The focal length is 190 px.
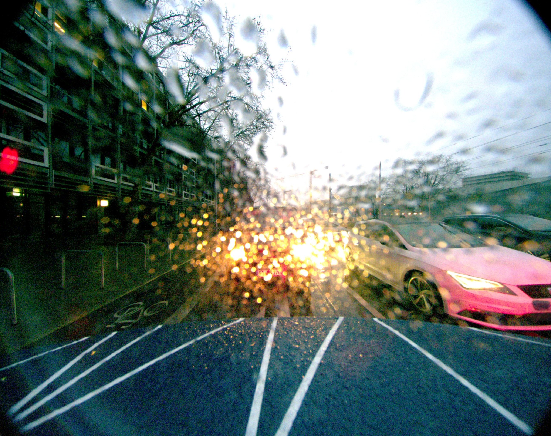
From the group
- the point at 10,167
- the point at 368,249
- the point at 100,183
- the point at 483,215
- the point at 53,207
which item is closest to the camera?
the point at 368,249

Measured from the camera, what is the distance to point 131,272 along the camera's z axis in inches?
242

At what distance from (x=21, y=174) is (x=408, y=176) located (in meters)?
68.2

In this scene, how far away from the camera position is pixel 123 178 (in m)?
18.4

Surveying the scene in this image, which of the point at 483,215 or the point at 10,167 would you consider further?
the point at 483,215

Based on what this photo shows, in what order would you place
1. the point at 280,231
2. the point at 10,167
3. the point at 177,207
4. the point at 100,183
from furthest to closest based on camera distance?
the point at 177,207, the point at 100,183, the point at 10,167, the point at 280,231

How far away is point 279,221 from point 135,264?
19.1 ft

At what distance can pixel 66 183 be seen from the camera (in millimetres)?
12999

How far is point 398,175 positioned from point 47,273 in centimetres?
6625

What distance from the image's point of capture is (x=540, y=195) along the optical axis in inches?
1179

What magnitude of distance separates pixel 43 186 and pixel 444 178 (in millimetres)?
89080

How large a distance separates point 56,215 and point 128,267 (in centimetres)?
1592

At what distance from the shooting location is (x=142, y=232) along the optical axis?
20.5 meters

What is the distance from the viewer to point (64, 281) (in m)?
5.20

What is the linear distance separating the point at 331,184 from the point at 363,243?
34869mm

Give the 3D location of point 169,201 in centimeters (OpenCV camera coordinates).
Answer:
(-1367, -238, 2482)

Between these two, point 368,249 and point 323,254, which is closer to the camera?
point 368,249

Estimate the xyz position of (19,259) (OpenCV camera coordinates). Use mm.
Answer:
(-10248, 1565, 7714)

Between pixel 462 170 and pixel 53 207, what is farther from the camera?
pixel 462 170

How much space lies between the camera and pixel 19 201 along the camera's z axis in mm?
14573

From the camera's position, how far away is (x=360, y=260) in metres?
4.77

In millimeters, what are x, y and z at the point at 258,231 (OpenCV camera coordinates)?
(-519, 315, 5511)

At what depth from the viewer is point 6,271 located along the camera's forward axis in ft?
19.9
